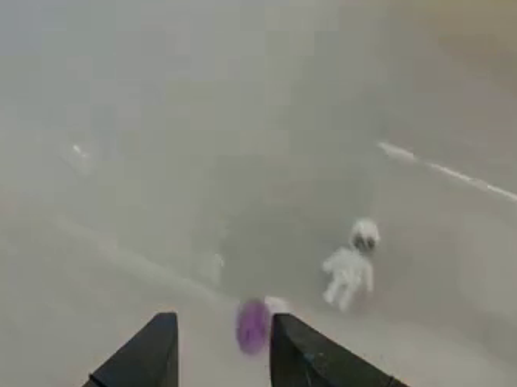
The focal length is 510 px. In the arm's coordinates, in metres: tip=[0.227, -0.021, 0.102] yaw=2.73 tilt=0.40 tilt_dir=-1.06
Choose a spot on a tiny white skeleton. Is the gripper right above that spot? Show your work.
Tiny white skeleton: pixel (347, 265)
Going straight down, the gripper lands at: (297, 272)
Offset right in the picture ≈ 0.020 m
Offset up in the picture ≈ 0.004 m
Picture right, in the arm's axes = (cos(yaw), sin(yaw)) = (cos(2.73), sin(2.73)) = (-0.916, 0.400)
Picture up, in the arm's axes = (-sin(yaw), cos(yaw)) = (-0.400, -0.916)
Move = offset right * picture right + offset up * picture up = 0.020 * (-0.916, 0.400) + 0.004 * (-0.400, -0.916) = (-0.020, 0.004) m
New position = tip + move = (0.227, -0.021) + (-0.020, 0.004) = (0.207, -0.017) m
Distance to move = sqrt((-0.020)^2 + 0.004^2) = 0.02040 m
Lined up (within 0.02 m)? 0.02040 >= 0.02, so no
